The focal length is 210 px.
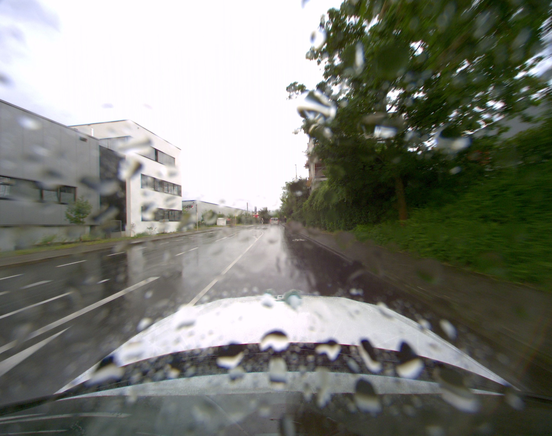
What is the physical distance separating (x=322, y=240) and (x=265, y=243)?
3.42 metres

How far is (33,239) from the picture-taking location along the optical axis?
11.7 meters

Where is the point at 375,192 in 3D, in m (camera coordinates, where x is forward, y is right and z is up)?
(11.54, 5.35, 1.32)

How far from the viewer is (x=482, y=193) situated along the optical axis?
597cm

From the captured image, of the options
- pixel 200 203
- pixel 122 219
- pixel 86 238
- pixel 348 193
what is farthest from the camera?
pixel 200 203

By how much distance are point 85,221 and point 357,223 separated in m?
17.7

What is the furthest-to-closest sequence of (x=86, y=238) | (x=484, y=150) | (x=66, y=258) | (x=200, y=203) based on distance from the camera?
(x=200, y=203) → (x=86, y=238) → (x=66, y=258) → (x=484, y=150)

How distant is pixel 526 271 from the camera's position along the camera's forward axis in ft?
12.5

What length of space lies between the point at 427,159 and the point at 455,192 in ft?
5.35

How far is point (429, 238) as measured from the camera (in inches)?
248

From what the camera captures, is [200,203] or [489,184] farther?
[200,203]

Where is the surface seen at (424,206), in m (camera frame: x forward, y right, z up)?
(8.63, 6.05, 0.44)

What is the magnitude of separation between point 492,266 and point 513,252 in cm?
45

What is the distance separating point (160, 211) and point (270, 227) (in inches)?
892

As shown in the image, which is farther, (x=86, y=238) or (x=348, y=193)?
(x=86, y=238)

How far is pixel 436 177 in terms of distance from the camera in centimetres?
840

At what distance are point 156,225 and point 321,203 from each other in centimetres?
2060

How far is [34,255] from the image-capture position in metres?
9.00

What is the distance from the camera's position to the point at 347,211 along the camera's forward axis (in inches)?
530

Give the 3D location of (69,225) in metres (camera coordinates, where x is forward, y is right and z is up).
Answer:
(15.67, -15.95, -0.64)

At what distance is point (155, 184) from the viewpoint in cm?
2603

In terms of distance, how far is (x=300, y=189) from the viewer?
3377 centimetres

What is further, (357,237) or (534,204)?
(357,237)
